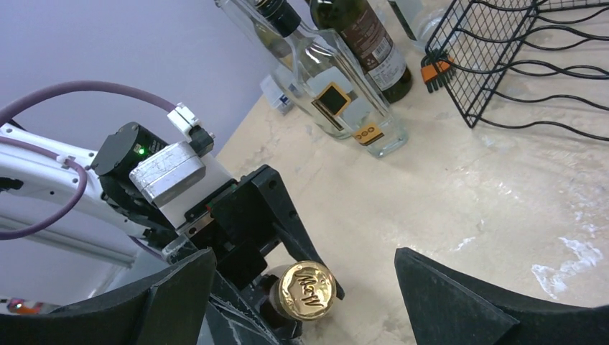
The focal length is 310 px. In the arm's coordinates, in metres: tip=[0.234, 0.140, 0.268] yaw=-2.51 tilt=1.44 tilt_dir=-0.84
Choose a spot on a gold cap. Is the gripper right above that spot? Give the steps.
Gold cap: at (307, 283)
Where the gripper would land: (468, 338)
Gap right in the picture ≈ -0.023 m
Gap up in the picture ≈ -0.001 m
Picture right, in the arm's axes = (cos(yaw), sin(yaw)) = (cos(-2.51), sin(-2.51)) = (-0.807, -0.590)
Picture up, in the arm's axes = (-sin(yaw), cos(yaw)) = (0.590, -0.807)
Move = gap right × picture right + gap up × picture up = -0.023 × (-0.807, -0.590) + (-0.001) × (0.590, -0.807) = (0.018, 0.014) m
New position = tip + move = (0.234, 0.140) + (0.018, 0.014) = (0.252, 0.154) m
Length of the move = √(0.018² + 0.014²) = 0.023 m
Lined up (within 0.02 m)? 0.023 ≥ 0.02, so no
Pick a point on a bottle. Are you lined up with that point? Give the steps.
Bottle: at (326, 70)
Where the gripper would land: (468, 338)
Gap right in the picture ≈ -0.022 m
Gap up in the picture ≈ 0.256 m
Picture right, in the arm's axes = (cos(yaw), sin(yaw)) = (cos(-2.51), sin(-2.51)) = (-0.807, -0.590)
Picture up, in the arm's axes = (-sin(yaw), cos(yaw)) = (0.590, -0.807)
Move = gap right × picture right + gap up × picture up = -0.022 × (-0.807, -0.590) + 0.256 × (0.590, -0.807) = (0.169, -0.194) m
New position = tip + move = (0.234, 0.140) + (0.169, -0.194) = (0.403, -0.054) m
Length of the move = √(0.169² + (-0.194)²) = 0.257 m
Lined up (within 0.02 m)? 0.257 ≥ 0.02, so no
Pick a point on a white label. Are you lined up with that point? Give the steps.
White label: at (388, 72)
Where the gripper would land: (468, 338)
Gap right in the picture ≈ 0.016 m (as if seen from straight overhead; perspective puts the point's pixel left of the landing spot)
Gap up in the picture ≈ 0.354 m
Picture right, in the arm's axes = (cos(yaw), sin(yaw)) = (cos(-2.51), sin(-2.51)) = (-0.807, -0.590)
Picture up, in the arm's axes = (-sin(yaw), cos(yaw)) = (0.590, -0.807)
Move = gap right × picture right + gap up × picture up = 0.016 × (-0.807, -0.590) + 0.354 × (0.590, -0.807) = (0.196, -0.295) m
New position = tip + move = (0.234, 0.140) + (0.196, -0.295) = (0.430, -0.155) m
Length of the move = √(0.196² + (-0.295)²) = 0.354 m
Lined up (within 0.02 m)? 0.354 ≥ 0.02, so no
